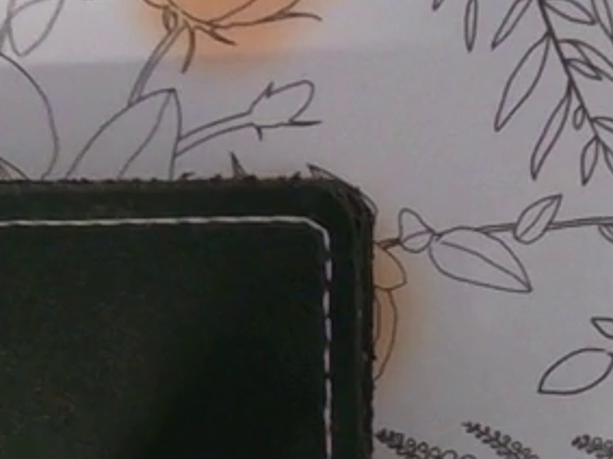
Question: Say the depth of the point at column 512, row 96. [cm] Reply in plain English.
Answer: The distance from the camera to the point at column 512, row 96 is 10.2 cm.

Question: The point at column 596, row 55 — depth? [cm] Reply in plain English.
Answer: As far as I can tell, the point at column 596, row 55 is 10.1 cm from the camera.

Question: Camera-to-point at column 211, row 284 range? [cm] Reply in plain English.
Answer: From the viewpoint of this photo, the point at column 211, row 284 is 9.3 cm away.

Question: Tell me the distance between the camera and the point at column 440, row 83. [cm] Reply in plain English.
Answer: Seen from the camera, the point at column 440, row 83 lies at a depth of 10.3 cm.

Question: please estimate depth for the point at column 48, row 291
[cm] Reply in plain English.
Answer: In this image, the depth of the point at column 48, row 291 is roughly 9.6 cm.

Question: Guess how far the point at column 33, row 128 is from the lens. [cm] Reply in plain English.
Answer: The point at column 33, row 128 appears at a camera distance of 10.8 cm.

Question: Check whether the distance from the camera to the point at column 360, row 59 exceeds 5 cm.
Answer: Yes

